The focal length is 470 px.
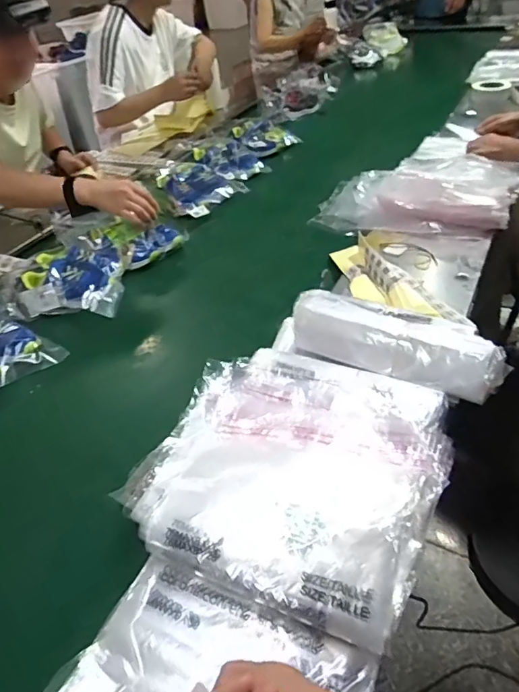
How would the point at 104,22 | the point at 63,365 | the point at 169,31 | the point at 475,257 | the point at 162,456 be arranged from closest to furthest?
the point at 162,456
the point at 63,365
the point at 475,257
the point at 104,22
the point at 169,31

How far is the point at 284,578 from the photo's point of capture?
474 millimetres

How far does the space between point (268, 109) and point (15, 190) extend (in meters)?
1.020

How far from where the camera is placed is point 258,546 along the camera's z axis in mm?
492

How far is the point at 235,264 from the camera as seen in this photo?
3.532ft

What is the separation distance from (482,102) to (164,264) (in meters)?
1.450

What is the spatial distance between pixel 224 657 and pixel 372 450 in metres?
0.261

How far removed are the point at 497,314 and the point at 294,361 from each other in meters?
1.274

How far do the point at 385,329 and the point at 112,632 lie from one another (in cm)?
48.0

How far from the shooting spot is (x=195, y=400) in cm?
70.1

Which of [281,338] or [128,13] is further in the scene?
[128,13]

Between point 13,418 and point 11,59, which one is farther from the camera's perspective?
point 11,59

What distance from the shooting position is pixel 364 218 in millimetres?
1085

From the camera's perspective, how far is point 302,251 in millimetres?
1072

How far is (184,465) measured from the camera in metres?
0.610

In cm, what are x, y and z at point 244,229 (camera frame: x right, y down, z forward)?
(-3.8, -29.0, 118.2)

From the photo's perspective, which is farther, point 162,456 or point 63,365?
point 63,365

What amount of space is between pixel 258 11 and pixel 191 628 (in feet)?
8.463

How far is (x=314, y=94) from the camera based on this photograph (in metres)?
1.739

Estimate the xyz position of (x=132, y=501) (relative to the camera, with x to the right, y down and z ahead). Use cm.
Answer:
(-15.6, 19.0, 58.2)

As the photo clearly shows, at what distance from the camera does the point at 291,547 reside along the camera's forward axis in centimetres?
48.2

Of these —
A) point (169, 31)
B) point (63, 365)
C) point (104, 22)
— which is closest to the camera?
point (63, 365)

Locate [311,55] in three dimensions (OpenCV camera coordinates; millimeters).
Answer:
(264, -1485, 2428)
